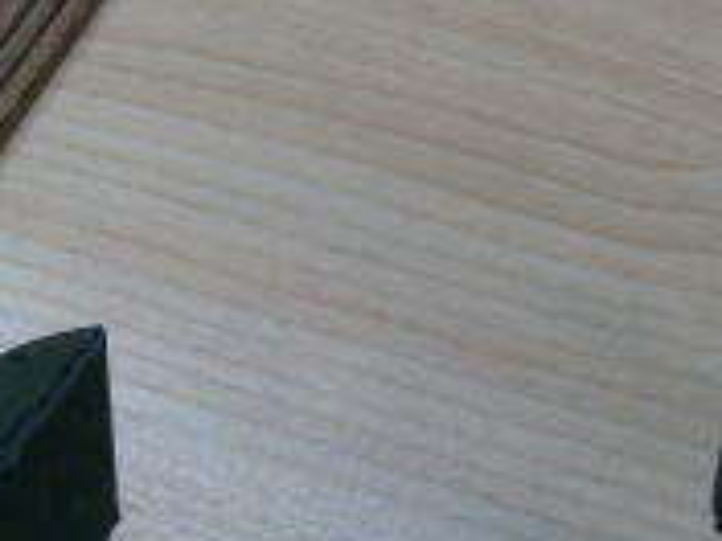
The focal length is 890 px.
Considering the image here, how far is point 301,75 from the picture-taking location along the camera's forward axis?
0.182 m

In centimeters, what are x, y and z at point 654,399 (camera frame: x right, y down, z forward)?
(4.8, 2.1, 14.5)

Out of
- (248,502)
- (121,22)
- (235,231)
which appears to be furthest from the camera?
(121,22)

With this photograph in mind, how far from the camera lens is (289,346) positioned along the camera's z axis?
0.492ft

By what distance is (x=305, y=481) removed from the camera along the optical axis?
138mm

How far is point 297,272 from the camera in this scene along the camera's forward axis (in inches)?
6.21

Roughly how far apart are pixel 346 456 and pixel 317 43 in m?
0.090

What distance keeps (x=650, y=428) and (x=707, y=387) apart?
0.013 meters

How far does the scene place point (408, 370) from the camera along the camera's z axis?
5.82 inches

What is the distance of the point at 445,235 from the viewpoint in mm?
162

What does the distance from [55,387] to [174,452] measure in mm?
62

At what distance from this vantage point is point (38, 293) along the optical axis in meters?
0.155

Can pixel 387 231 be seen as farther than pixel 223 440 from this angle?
Yes

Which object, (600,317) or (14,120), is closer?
(600,317)

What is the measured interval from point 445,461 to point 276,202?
58 mm

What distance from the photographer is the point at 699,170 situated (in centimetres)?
17.0

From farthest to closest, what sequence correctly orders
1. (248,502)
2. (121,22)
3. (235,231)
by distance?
(121,22) → (235,231) → (248,502)

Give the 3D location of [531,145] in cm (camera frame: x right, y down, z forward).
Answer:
(3.2, -2.4, 17.3)

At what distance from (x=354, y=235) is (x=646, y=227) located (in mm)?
53

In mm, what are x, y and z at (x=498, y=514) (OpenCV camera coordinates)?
(21, 37, 135)

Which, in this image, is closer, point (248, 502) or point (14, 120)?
point (248, 502)

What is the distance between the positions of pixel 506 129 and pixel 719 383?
0.204 feet

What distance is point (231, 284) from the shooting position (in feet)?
0.513
